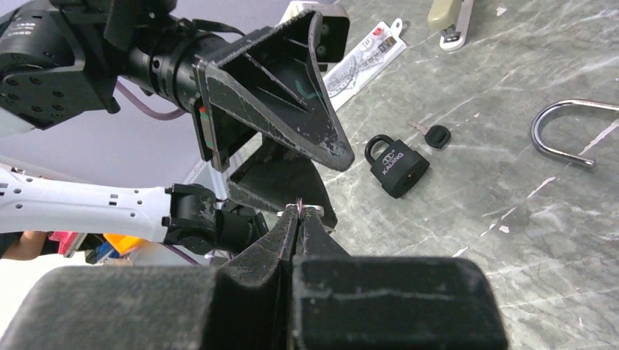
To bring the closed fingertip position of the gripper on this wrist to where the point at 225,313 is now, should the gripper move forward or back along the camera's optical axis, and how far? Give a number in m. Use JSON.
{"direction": "back", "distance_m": 0.112}

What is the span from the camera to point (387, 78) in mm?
453

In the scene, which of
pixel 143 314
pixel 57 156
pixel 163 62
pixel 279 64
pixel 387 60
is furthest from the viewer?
pixel 57 156

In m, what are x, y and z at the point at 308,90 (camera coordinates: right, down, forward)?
(-0.004, -0.046, 0.175)

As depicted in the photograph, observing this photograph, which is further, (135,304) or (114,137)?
(114,137)

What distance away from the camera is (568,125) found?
0.288m

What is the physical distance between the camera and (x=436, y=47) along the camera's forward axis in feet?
1.365

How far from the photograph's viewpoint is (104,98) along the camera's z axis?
227mm

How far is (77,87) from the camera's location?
0.213 metres

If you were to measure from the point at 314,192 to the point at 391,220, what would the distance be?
0.638ft

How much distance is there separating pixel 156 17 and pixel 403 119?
0.303 m

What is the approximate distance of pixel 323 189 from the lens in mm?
213

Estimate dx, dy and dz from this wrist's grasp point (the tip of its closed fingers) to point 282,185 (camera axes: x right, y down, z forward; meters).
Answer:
(-0.016, -0.011, 0.059)

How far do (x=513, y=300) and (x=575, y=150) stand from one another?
14.4 centimetres

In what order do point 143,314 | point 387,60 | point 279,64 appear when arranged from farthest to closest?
point 387,60, point 279,64, point 143,314

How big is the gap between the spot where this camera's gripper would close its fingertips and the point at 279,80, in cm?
7.1

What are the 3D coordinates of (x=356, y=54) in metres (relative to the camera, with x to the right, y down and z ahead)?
(0.067, -0.193, 0.511)

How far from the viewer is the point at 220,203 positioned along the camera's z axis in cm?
61.8

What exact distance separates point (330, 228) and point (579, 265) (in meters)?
0.213

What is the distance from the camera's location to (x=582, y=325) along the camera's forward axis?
23.9 cm

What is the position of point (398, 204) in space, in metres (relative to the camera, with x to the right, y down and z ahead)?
(0.099, 0.037, 0.377)

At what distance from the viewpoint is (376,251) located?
1.230ft

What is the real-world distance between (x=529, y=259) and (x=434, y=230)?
0.290ft

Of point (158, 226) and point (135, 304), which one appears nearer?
point (135, 304)

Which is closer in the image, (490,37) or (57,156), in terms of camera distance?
(490,37)

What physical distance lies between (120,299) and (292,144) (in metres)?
0.127

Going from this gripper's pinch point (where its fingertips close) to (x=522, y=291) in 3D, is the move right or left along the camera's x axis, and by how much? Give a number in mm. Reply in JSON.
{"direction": "right", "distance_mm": 184}
